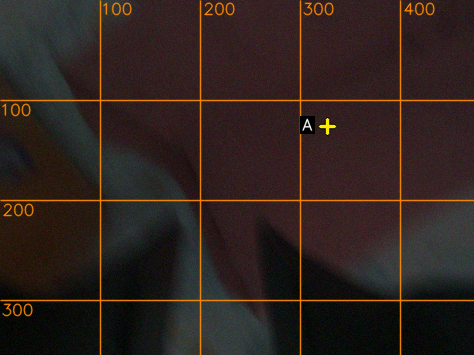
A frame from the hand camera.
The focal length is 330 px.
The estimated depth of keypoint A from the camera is twenty-three centimetres.
